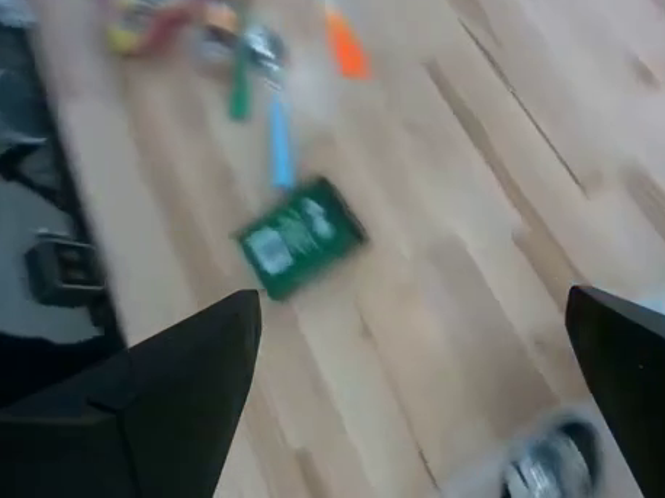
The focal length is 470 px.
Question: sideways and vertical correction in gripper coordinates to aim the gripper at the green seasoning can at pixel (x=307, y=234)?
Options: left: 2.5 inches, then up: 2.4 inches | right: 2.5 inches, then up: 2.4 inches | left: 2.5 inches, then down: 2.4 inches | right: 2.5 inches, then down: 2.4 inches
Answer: left: 2.5 inches, then down: 2.4 inches

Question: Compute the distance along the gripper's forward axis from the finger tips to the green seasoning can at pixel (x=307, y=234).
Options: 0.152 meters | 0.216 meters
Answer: 0.216 meters

